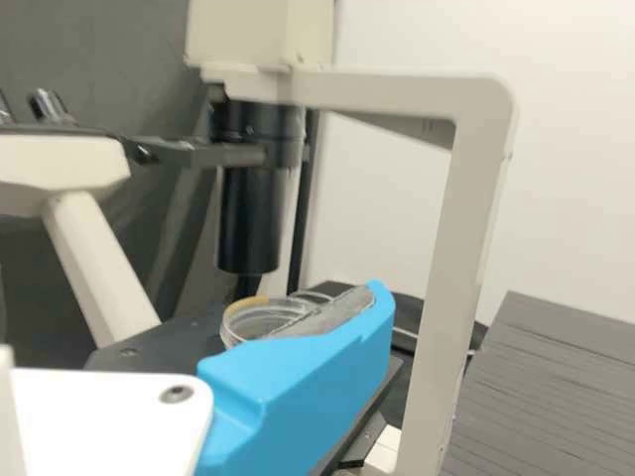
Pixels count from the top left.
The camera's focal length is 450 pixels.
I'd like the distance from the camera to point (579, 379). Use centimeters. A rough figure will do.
Looks like 44 centimeters.
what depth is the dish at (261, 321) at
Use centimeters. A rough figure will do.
It's roughly 37 centimeters from the lens.
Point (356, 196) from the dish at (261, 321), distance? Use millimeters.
It's about 629 millimeters.
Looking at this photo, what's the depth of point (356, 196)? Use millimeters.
Close to 966 millimeters.
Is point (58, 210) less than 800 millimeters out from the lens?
Yes
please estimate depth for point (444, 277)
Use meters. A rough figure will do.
0.22 meters, roughly.
